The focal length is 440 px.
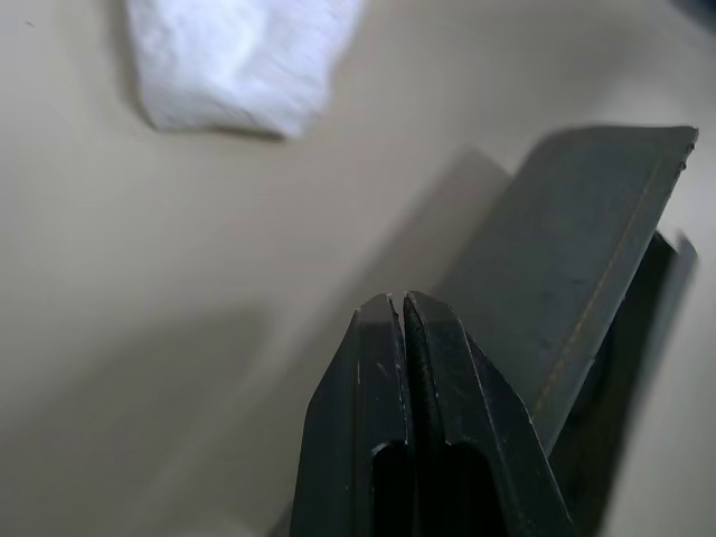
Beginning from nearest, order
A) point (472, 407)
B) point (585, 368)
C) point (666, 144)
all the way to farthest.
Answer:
point (472, 407)
point (585, 368)
point (666, 144)

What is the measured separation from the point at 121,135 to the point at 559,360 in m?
0.138

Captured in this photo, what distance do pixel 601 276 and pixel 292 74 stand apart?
115 millimetres

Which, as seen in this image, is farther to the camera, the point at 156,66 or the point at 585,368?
the point at 156,66

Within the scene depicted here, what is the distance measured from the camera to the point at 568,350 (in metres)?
0.088

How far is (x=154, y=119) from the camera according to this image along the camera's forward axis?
14.1 cm

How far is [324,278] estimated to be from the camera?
0.143m

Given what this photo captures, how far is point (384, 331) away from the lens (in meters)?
0.076

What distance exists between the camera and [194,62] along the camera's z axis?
13.6 centimetres

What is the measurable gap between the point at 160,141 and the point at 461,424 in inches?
5.00

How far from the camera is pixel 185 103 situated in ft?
0.453

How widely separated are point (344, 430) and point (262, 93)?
0.389 feet

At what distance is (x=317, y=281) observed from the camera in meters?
0.142

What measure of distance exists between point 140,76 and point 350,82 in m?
0.072

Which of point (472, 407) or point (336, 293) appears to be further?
point (336, 293)

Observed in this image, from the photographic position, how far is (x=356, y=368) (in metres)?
0.068

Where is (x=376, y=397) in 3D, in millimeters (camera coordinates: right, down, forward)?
(3, 18, 63)

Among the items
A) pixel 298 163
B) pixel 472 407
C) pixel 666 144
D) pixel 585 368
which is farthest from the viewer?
pixel 298 163

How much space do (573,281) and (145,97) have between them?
134 millimetres

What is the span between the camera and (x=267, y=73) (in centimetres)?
14.5

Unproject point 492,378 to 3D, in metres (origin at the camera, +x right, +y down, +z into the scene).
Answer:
(0.021, 0.017, 0.070)

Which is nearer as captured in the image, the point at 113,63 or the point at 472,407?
the point at 472,407

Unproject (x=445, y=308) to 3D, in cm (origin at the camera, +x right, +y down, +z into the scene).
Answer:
(1.7, 0.7, 8.4)
